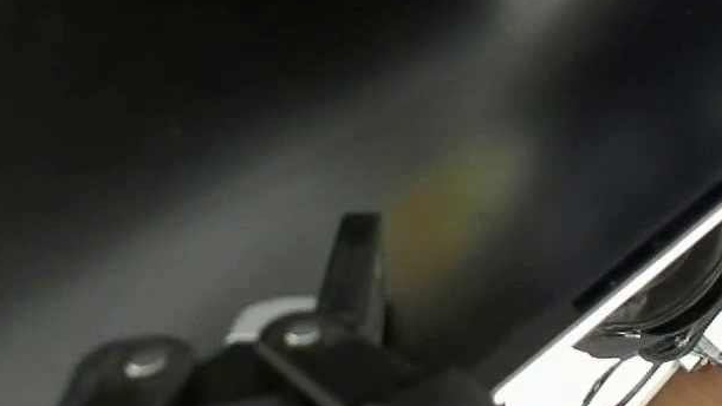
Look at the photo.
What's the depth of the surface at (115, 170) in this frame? From the viewpoint of this photo, the surface at (115, 170) is 0.192 metres away.
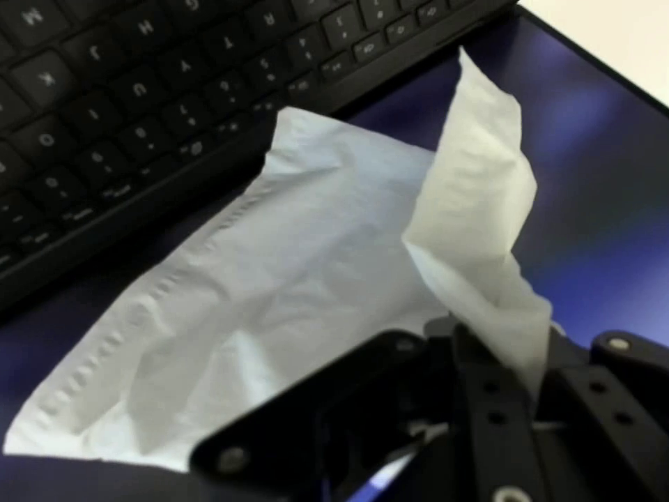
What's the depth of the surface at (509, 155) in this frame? From the viewpoint of this photo, the surface at (509, 155) is 0.154 metres away.
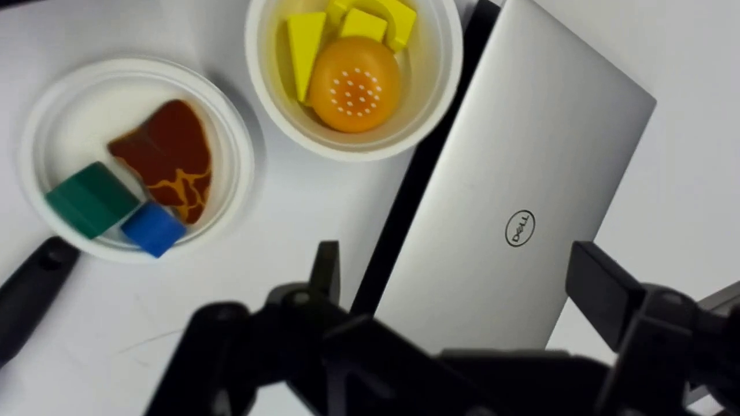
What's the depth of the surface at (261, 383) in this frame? From the viewpoint of this photo, the surface at (261, 383) is 0.116 metres away.
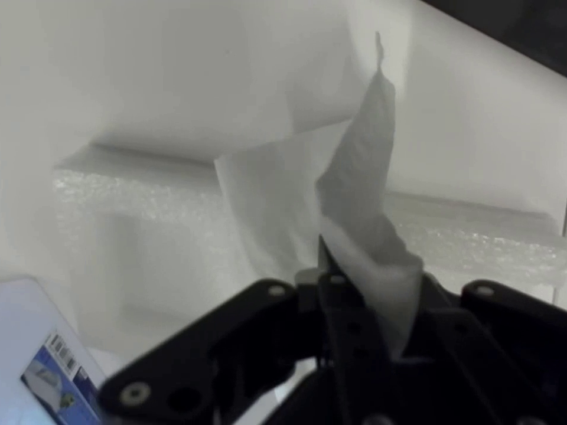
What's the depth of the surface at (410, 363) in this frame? From the viewpoint of this photo, the surface at (410, 363) is 0.098 metres away.
